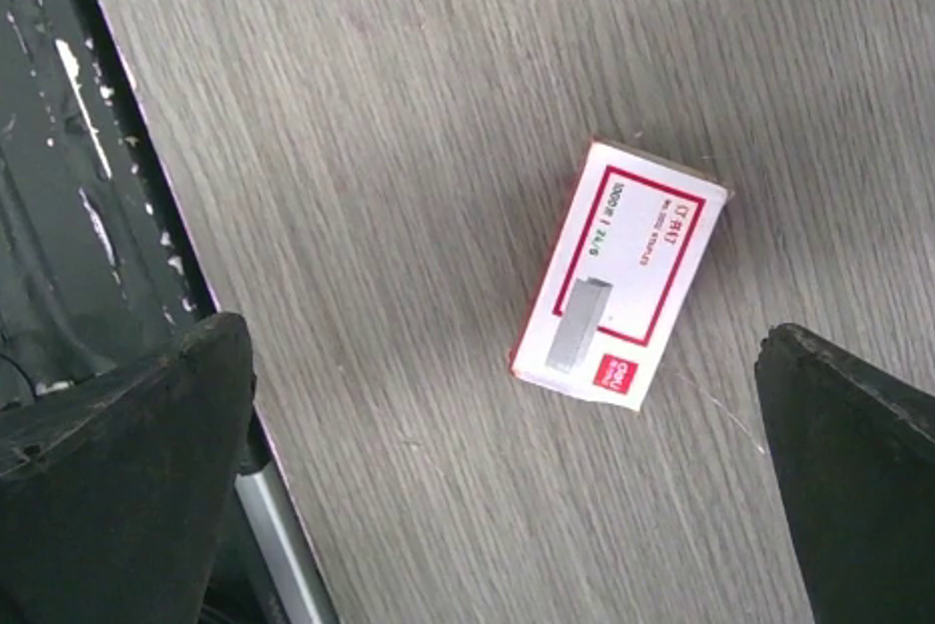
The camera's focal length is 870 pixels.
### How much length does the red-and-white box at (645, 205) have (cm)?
approx. 6.7cm

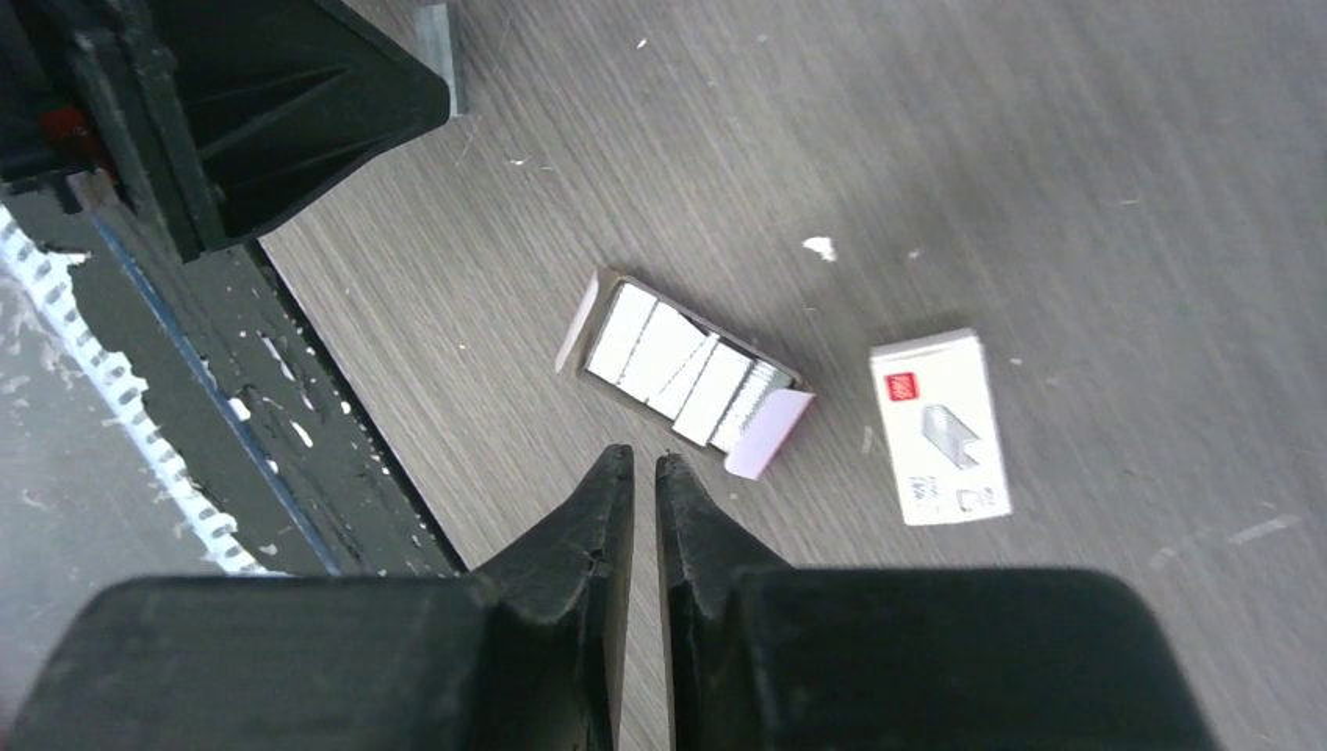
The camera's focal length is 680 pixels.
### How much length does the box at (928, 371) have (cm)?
approx. 5.7cm

